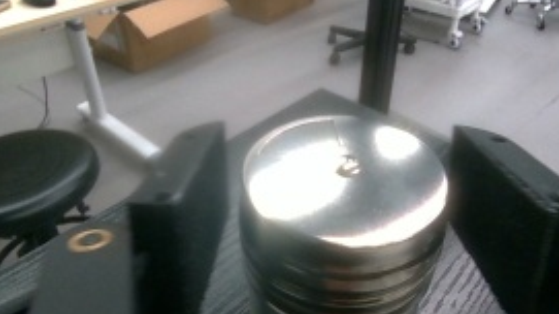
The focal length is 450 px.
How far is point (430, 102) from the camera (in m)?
1.95
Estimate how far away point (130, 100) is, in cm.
194.3
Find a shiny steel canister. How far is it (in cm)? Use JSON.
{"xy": [345, 178], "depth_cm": 7.4}
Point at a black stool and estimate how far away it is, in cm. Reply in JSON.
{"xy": [5, 189], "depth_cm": 85.7}
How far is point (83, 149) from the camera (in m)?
0.96
